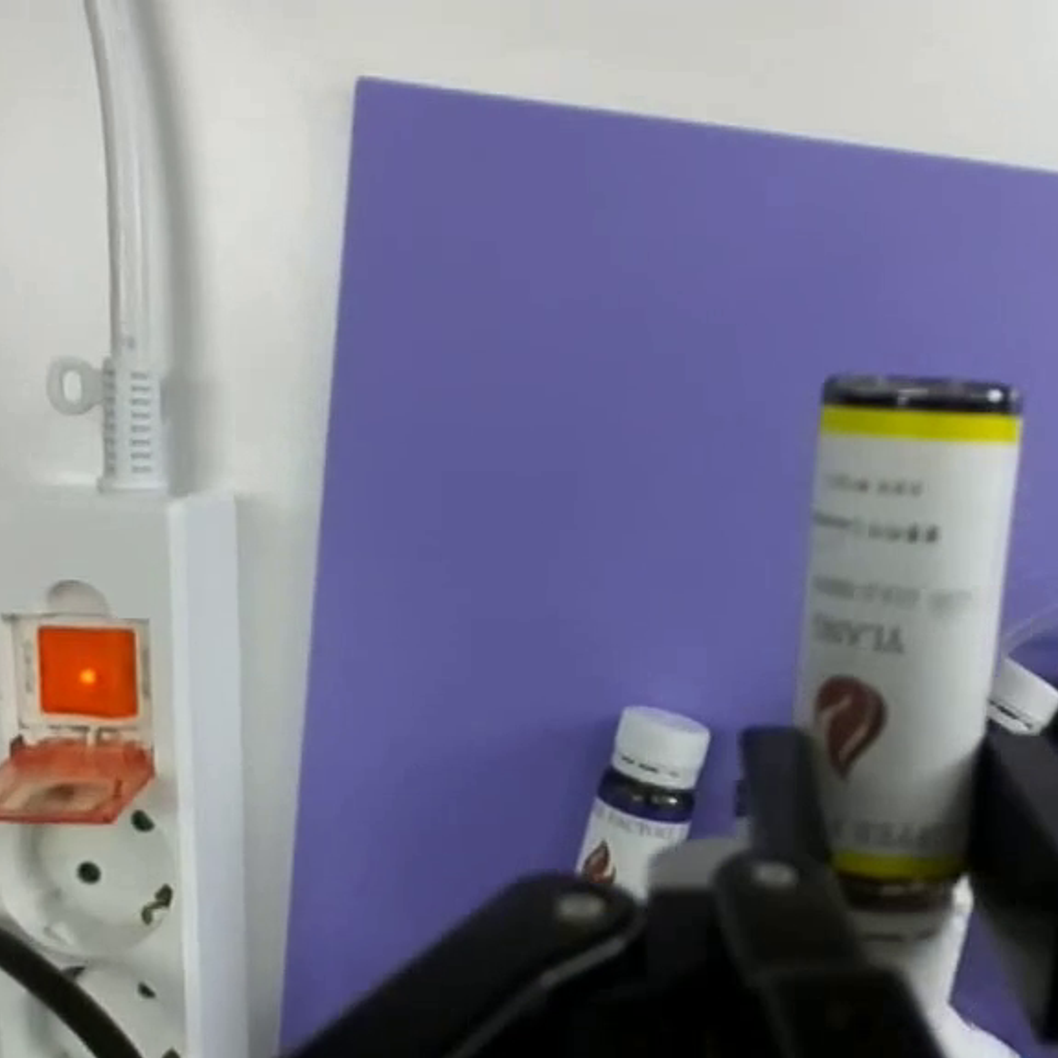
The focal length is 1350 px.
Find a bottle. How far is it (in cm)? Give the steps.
Location: (915, 587)
Opposite edges: (865, 904), (925, 380)
Apparent size = √((925 - 865)² + (904 - 380)²) = 527 px
Real size ≈ 6.3 cm
Depth = focal length × real size / apparent size = 1350 × 6.3 / 527 = 16.1 cm
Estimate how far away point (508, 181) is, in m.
0.313
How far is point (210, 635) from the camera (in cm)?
31.4
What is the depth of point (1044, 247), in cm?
31.7
